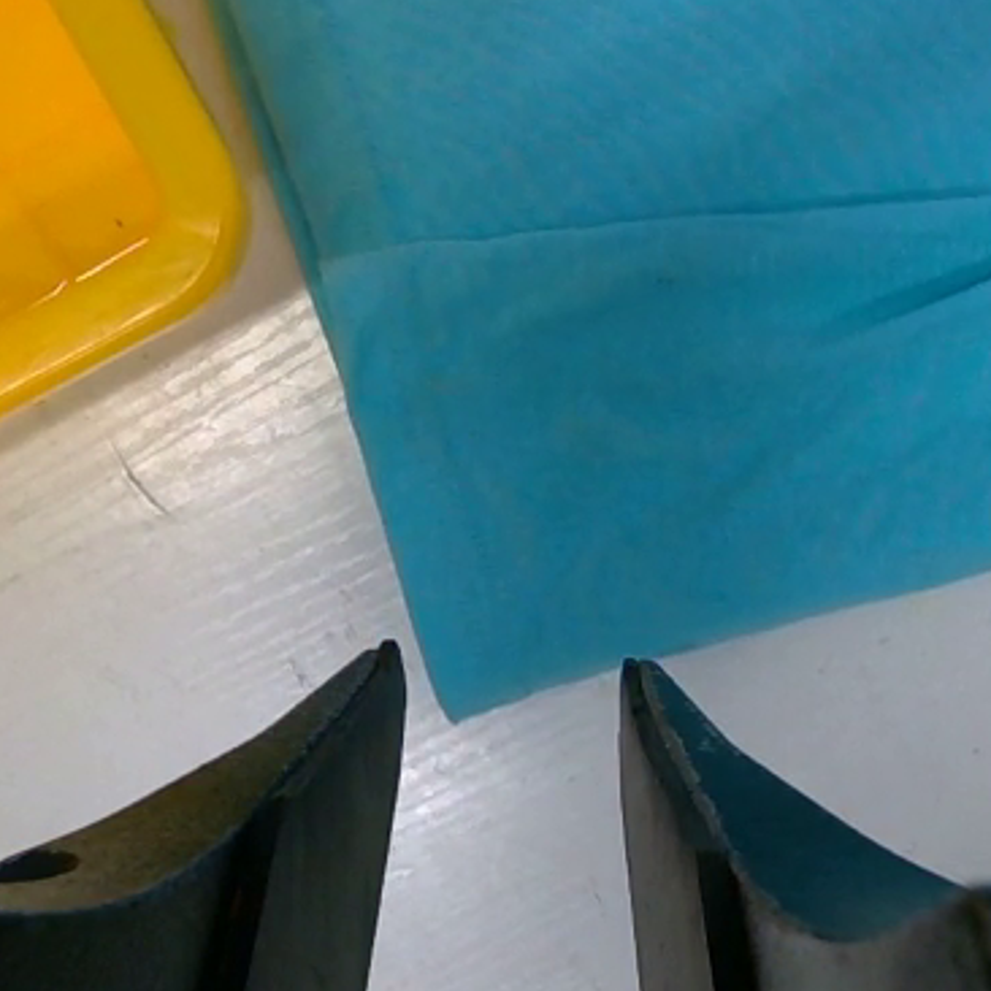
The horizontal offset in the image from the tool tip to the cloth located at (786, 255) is 5 cm to the right.
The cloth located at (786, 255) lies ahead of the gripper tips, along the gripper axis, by 11 cm.
